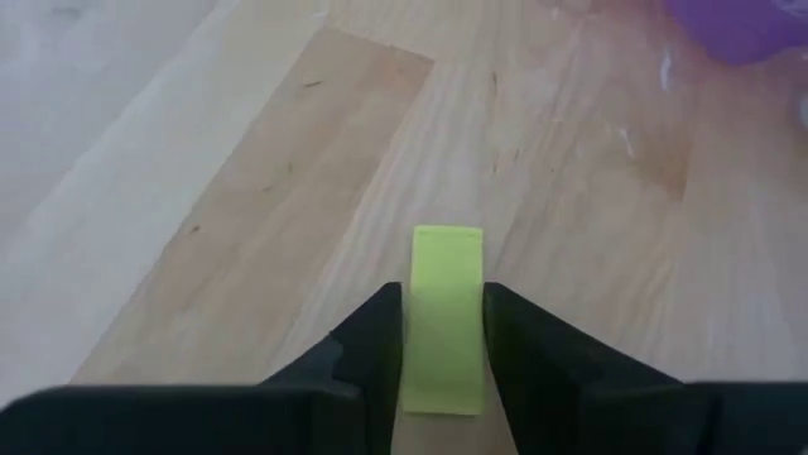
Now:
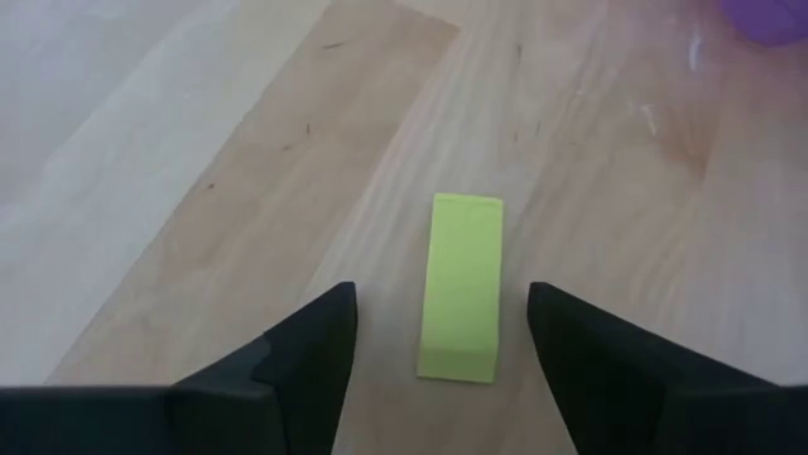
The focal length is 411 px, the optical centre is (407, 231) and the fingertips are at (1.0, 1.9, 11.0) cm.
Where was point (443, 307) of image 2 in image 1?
[425, 341]
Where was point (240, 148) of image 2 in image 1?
[222, 191]
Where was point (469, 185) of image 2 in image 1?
[450, 217]
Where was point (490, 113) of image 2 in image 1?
[468, 143]
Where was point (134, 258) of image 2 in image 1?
[118, 308]
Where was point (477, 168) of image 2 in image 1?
[458, 200]
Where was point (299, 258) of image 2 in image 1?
[284, 299]
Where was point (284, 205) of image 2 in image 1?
[268, 246]
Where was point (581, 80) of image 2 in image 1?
[557, 106]
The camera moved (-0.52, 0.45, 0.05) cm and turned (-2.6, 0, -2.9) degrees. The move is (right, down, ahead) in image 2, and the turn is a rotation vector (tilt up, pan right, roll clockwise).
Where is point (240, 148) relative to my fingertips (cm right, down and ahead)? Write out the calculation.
Match in image 1: (222, 191)
Lens distortion: small
With the camera's turn undone = (222, 191) rotated by (2.6, 0, 2.9) degrees = (224, 163)
Disparity in x = 224 - 240 = -16 px
Pixels from centre = 224 - 407 = -183 px
Depth = (focal length * move right - pixels from centre * move ahead) / disparity = (411 * (-0.52) - (-183) * 0.05) / (-16) = (-213.72 - (-9.15)) / (-16) = -204.57 / (-16) = 12.8 cm
Right of the camera = (x - centre x) * depth / focal length = (240 - 407) * 12.8 / 411 = -5.2 cm
Down from the camera = (y - centre y) * depth / focal length = (148 - 231) * 12.8 / 411 = -2.6 cm
From the fingertips = (right, down, depth) - fingertips = (-5.2, -2.6, 12.8) - (1.0, 1.9, 11.0) = (-6.2, -4.5, 1.8) cm
Between the fingers? no
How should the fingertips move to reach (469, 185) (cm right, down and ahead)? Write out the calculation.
Match in image 1: (450, 217)
Lens distortion: small
With the camera's turn undone = (450, 217) rotated by (2.6, 0, 2.9) degrees = (451, 200)
Disparity in x = 451 - 469 = -18 px
Pixels from centre = 451 - 407 = 44 px
Depth = (focal length * move right - pixels from centre * move ahead) / disparity = (411 * (-0.52) - 44 * 0.05) / (-18) = (-213.72 - 2.2) / (-18) = -215.92 / (-18) = 12.0 cm
Right of the camera = (x - centre x) * depth / focal length = (469 - 407) * 12.0 / 411 = 1.8 cm
Down from the camera = (y - centre y) * depth / focal length = (185 - 231) * 12.0 / 411 = -1.3 cm
From the fingertips = (right, down, depth) - fingertips = (1.8, -1.3, 12.0) - (1.0, 1.9, 11.0) = (0.8, -3.2, 1.0) cm
Between the fingers? no
